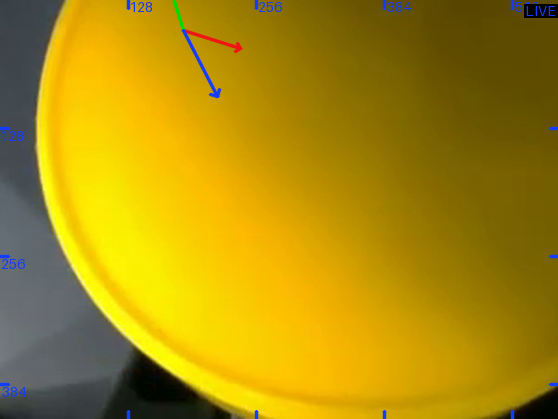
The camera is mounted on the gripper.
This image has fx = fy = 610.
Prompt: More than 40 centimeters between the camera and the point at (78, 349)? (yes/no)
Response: no

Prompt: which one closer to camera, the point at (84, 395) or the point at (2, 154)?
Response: point at (84, 395)

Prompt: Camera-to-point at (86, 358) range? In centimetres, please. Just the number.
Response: 25.2

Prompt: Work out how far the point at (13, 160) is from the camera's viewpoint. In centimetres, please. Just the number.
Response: 29.2

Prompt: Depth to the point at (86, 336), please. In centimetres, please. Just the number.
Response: 25.6

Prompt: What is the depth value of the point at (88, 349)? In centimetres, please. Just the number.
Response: 25.4

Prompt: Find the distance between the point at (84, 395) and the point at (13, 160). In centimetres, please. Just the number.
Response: 12.0

